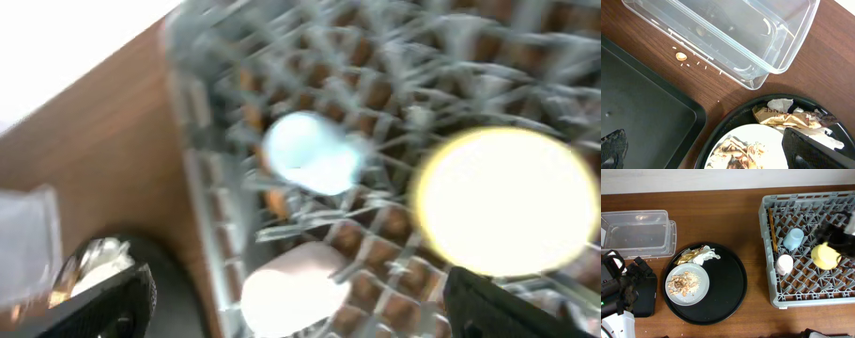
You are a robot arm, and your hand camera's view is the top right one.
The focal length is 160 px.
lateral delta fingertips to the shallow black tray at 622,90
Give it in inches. left: 5.6 inches
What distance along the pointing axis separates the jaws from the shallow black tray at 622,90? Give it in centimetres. around 16.6 centimetres
